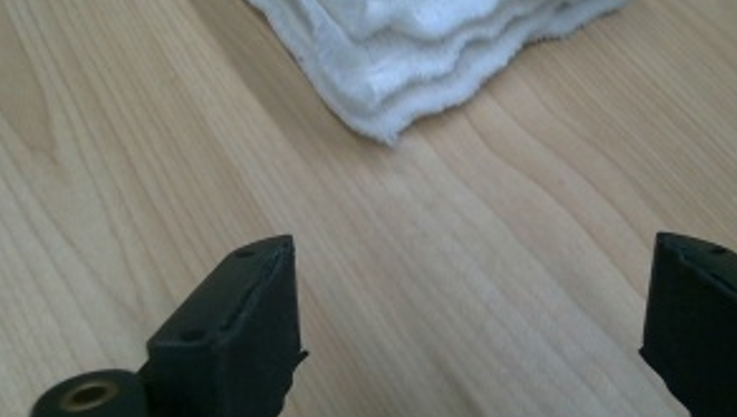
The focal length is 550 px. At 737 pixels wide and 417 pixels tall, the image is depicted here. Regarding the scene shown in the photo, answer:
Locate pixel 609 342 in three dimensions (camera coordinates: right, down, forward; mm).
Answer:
(67, 37, 144)

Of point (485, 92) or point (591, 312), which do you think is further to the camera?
point (485, 92)

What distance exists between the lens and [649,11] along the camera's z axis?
0.204 m

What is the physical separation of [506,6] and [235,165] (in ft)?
0.315

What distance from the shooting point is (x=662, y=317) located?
85 millimetres

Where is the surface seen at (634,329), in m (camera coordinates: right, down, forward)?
(0.075, 0.034, 0.146)

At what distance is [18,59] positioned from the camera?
16.5 centimetres

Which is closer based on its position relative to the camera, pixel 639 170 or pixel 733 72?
pixel 639 170

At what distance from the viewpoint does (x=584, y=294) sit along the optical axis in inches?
5.89

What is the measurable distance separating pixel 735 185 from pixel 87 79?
0.203 metres

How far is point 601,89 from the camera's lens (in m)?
0.183

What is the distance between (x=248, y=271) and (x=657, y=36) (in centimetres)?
18.5

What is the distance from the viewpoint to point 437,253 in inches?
5.94

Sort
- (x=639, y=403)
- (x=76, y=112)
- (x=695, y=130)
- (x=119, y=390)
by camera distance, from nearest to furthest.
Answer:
(x=119, y=390), (x=639, y=403), (x=76, y=112), (x=695, y=130)

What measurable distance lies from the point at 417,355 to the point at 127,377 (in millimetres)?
83

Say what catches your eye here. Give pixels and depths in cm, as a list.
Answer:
- cloth [435,3]: 16.7 cm

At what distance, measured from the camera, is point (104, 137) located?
15.7 centimetres

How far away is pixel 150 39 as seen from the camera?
17.3 cm
